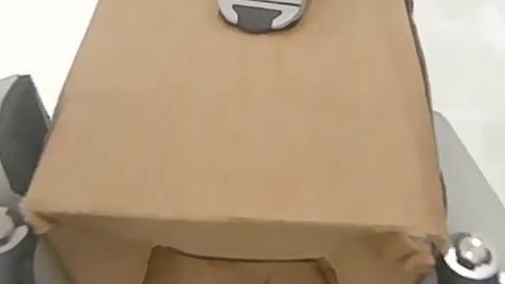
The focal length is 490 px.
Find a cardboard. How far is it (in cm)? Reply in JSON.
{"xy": [236, 197], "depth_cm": 9.2}
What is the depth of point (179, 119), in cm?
10.4
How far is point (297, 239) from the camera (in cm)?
9.3
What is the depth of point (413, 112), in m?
0.103
